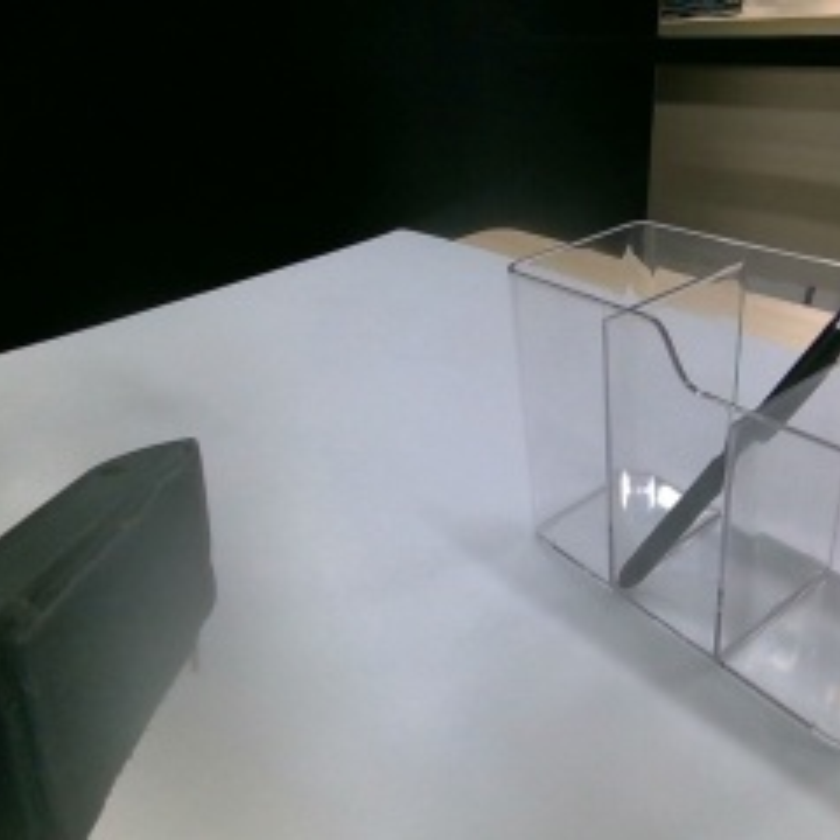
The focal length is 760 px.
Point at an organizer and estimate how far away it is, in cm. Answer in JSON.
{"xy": [649, 376], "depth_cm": 19.2}
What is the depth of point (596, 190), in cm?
151.2
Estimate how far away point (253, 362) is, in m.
0.432
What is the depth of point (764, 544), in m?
0.179
